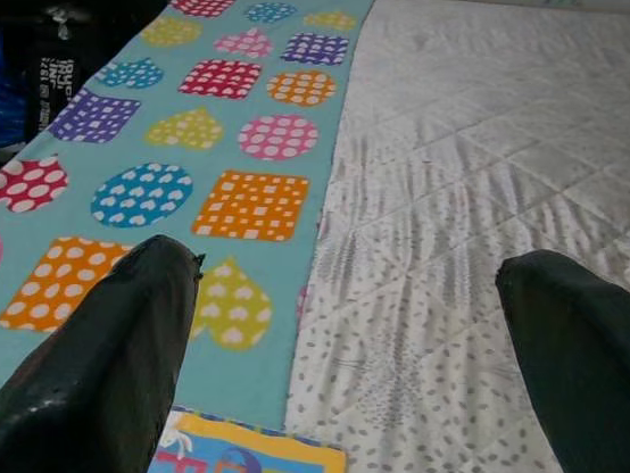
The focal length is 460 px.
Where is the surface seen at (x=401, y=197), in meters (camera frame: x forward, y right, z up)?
(0.640, 0.120, 0.054)

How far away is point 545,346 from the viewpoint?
85 millimetres

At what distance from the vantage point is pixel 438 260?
1.817 ft

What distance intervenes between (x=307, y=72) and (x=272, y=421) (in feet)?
2.269

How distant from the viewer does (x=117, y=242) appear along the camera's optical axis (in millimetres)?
573

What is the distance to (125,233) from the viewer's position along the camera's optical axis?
1.918 ft

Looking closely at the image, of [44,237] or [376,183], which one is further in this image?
[376,183]

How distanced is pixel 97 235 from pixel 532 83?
81.0cm

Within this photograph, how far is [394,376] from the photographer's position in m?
0.446

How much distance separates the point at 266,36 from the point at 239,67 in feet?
0.490

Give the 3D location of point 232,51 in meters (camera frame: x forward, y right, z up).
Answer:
(0.950, -0.169, 0.379)

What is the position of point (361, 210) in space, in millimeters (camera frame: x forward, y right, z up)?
(618, 62, 34)

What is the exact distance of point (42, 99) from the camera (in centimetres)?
112.4

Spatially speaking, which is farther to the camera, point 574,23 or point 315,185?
point 574,23

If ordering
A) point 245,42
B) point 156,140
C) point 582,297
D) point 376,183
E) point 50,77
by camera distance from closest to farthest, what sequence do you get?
1. point 582,297
2. point 376,183
3. point 156,140
4. point 245,42
5. point 50,77

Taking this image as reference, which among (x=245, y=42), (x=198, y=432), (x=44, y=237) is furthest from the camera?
(x=245, y=42)

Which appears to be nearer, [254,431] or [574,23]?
[254,431]

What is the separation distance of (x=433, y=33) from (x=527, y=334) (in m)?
1.096

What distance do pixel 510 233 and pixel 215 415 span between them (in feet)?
1.364

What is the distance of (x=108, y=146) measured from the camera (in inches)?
28.42

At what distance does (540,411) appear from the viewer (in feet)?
0.290

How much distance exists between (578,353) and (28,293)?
568mm

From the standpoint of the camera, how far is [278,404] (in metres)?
0.421
